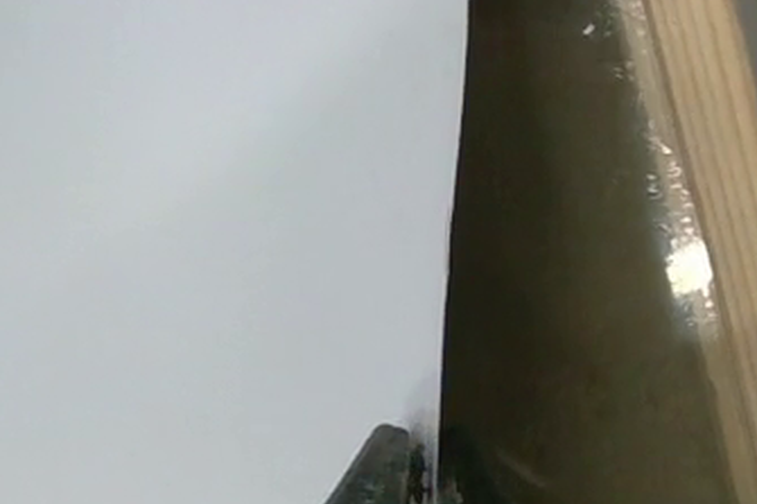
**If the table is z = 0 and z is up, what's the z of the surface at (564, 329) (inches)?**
roughly 0.0 in

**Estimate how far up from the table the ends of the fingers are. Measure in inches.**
roughly 1.1 in

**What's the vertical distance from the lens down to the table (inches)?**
roughly 6.1 in

